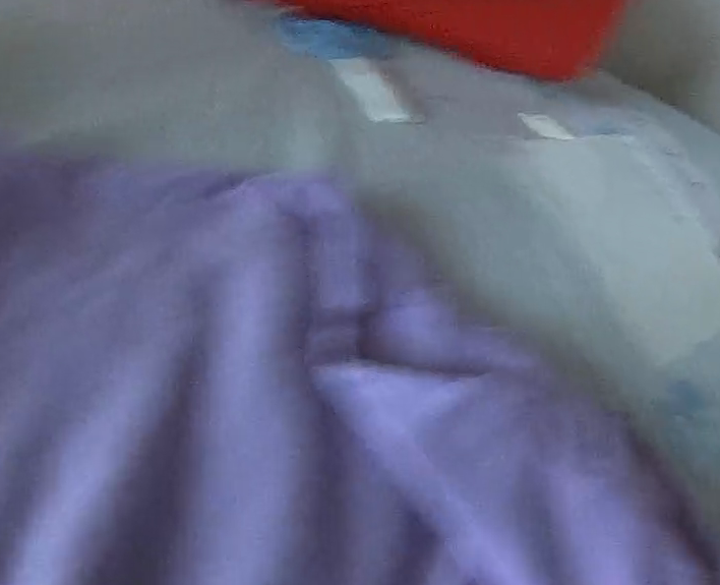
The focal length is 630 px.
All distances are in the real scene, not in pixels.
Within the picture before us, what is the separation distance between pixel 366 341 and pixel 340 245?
0.179ft

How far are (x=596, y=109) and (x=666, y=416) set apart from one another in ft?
1.015

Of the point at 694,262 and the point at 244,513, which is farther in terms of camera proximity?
the point at 694,262

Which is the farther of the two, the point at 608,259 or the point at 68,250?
the point at 608,259

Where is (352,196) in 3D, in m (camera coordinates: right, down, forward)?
(-0.002, -0.050, 0.328)

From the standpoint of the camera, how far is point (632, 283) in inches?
14.78

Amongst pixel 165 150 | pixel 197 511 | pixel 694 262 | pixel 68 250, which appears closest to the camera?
pixel 197 511

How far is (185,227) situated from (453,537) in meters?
0.175

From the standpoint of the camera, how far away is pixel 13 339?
0.211 meters

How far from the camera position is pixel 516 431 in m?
0.259

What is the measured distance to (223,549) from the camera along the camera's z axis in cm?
19.2

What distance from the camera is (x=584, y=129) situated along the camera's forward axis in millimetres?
485

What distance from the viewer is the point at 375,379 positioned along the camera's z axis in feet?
0.836

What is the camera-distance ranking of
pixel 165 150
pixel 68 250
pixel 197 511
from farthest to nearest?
pixel 165 150
pixel 68 250
pixel 197 511

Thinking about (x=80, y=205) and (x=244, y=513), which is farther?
(x=80, y=205)

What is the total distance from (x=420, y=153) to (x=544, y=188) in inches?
3.46

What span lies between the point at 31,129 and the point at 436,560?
0.289 metres

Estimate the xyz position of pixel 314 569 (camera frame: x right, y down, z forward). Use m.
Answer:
(-0.013, 0.094, 0.200)

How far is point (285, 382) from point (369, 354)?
1.65 inches

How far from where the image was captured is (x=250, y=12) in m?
0.443

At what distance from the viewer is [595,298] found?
35.1cm

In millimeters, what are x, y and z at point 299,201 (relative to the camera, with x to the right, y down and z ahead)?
(-28, -45, 311)

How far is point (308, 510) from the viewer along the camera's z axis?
21.2 cm
